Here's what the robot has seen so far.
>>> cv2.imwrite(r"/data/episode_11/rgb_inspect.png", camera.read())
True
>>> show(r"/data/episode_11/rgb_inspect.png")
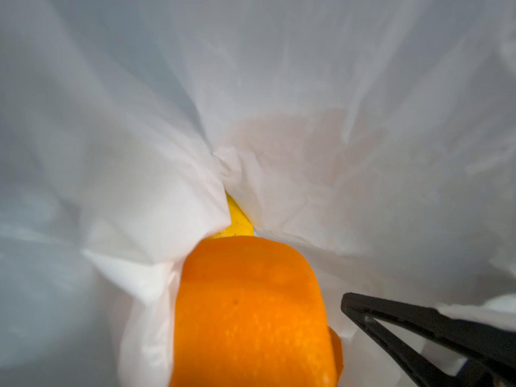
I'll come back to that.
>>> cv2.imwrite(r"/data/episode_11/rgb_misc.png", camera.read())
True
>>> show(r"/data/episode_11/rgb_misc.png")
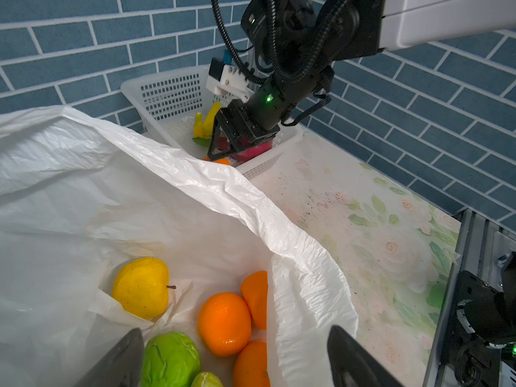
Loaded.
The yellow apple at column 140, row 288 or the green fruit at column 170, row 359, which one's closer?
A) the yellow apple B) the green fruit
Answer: B
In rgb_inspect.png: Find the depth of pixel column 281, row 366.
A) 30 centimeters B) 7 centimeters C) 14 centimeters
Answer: B
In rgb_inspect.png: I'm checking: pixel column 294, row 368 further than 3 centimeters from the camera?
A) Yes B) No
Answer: A
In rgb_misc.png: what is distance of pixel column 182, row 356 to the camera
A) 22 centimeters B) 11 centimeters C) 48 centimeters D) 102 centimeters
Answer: A
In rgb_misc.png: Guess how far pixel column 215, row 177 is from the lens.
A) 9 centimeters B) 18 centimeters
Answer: B
